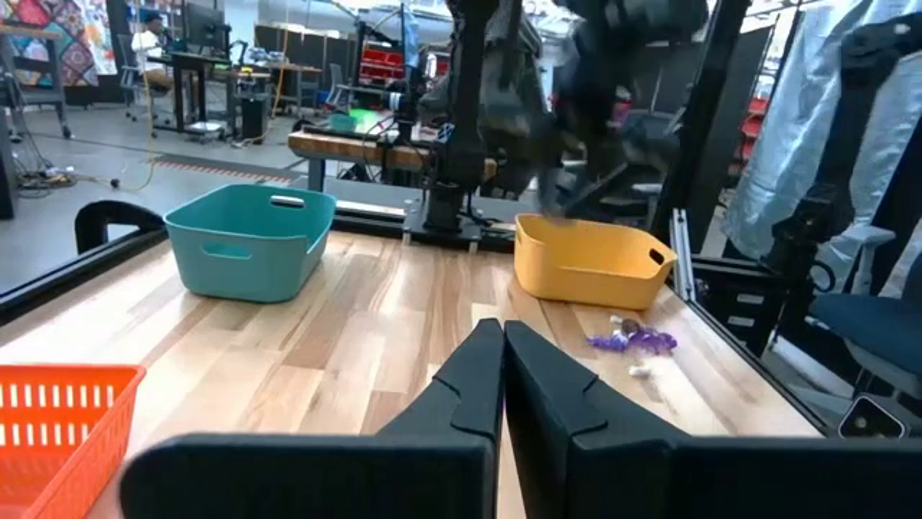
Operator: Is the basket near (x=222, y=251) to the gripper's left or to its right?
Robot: left
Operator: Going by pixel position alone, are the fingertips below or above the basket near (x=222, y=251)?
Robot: below
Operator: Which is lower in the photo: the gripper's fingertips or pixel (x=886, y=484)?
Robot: pixel (x=886, y=484)
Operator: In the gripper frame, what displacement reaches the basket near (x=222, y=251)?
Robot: 25.5 cm to the left, then 9.4 cm down, then 34.8 cm forward
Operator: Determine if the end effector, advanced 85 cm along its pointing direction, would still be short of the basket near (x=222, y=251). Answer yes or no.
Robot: no
